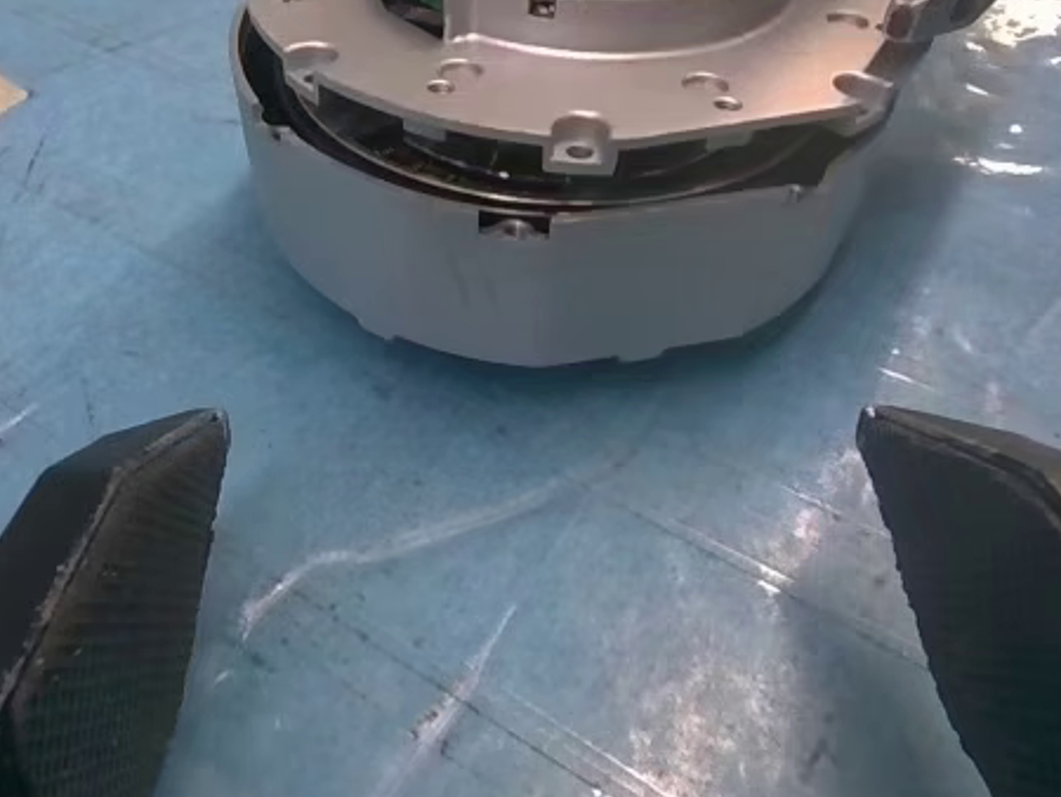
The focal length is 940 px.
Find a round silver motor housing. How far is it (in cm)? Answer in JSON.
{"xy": [564, 95], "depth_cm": 10.2}
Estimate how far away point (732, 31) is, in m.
0.110
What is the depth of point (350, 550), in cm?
11.5
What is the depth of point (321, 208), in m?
0.117
